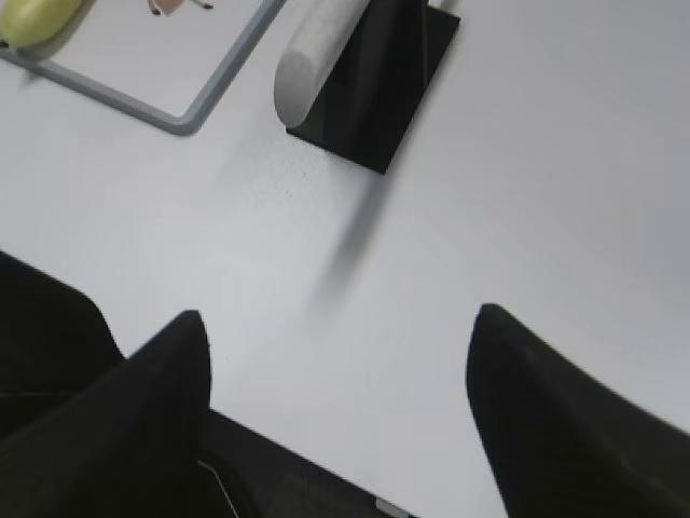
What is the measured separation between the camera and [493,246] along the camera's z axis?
0.356m

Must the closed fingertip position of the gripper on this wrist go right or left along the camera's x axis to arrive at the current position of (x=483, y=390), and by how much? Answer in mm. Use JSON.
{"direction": "right", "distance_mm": 30}

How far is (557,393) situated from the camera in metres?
0.082

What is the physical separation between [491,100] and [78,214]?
301 mm

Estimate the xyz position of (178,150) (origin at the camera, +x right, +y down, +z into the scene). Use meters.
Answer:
(-0.117, -0.062, 0.368)

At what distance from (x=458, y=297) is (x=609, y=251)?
111 millimetres

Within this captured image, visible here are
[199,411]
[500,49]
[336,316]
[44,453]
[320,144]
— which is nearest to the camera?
[44,453]

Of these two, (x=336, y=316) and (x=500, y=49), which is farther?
(x=500, y=49)

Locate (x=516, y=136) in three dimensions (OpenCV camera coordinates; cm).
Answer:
(12.4, -7.5, 38.9)

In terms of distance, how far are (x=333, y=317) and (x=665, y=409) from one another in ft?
0.684

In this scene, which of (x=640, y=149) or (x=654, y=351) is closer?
(x=654, y=351)

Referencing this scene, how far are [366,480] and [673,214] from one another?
276 mm

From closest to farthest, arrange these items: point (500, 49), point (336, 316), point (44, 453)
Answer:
1. point (44, 453)
2. point (336, 316)
3. point (500, 49)

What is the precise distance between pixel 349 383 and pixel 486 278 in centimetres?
11.2

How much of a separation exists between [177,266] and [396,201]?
151 millimetres

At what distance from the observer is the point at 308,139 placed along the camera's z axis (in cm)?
37.6

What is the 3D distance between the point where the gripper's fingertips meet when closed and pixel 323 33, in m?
0.151

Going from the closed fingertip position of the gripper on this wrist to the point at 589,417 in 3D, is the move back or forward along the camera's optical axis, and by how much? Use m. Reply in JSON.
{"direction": "back", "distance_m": 0.045}

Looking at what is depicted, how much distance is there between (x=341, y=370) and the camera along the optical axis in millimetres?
319

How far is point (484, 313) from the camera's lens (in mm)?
113

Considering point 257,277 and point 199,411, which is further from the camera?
point 257,277

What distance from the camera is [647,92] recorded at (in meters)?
0.411

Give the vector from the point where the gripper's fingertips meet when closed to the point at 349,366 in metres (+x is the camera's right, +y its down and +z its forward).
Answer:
(0.003, 0.051, 0.199)

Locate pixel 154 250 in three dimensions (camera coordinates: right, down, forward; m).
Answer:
(-0.123, 0.007, 0.339)

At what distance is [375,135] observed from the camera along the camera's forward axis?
0.376m

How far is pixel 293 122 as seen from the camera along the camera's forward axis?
223mm

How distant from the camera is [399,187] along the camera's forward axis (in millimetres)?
368
